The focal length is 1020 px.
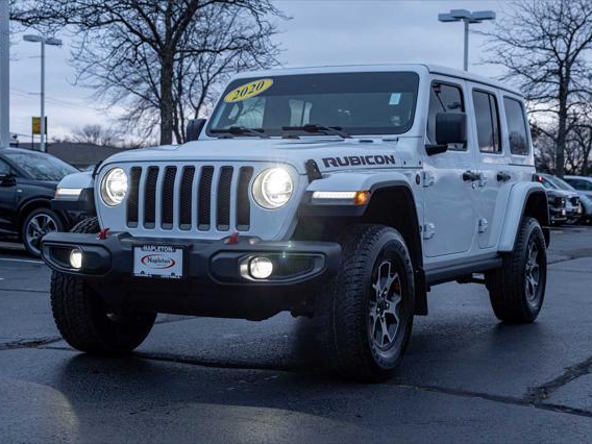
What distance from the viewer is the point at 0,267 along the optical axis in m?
12.5

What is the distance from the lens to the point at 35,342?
278 inches

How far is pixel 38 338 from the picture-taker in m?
7.22

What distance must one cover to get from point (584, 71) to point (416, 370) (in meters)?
32.4

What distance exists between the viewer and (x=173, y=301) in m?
5.60

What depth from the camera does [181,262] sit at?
535cm

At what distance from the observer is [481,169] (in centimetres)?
758

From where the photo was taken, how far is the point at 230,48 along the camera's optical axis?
26.0 meters

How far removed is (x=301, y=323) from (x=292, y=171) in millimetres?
2971

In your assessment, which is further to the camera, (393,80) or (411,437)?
(393,80)

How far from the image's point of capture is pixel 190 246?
5.35 meters

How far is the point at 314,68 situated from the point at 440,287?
4.57m

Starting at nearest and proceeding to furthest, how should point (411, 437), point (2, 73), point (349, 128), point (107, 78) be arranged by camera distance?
point (411, 437) → point (349, 128) → point (2, 73) → point (107, 78)

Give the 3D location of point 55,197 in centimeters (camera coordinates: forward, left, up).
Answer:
(612, 145, 15)

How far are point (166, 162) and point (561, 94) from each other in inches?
1292

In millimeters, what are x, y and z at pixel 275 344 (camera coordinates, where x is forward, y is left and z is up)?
(7105, 142, -854)

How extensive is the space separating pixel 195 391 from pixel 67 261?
1.06 meters

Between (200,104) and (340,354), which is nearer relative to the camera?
(340,354)

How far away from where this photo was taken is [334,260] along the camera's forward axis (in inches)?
206

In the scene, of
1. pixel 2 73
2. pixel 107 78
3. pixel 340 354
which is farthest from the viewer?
pixel 107 78

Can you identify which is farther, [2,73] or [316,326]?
[2,73]

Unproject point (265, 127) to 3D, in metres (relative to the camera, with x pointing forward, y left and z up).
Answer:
(6.97, 0.21, 0.65)

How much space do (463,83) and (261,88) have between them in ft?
5.04
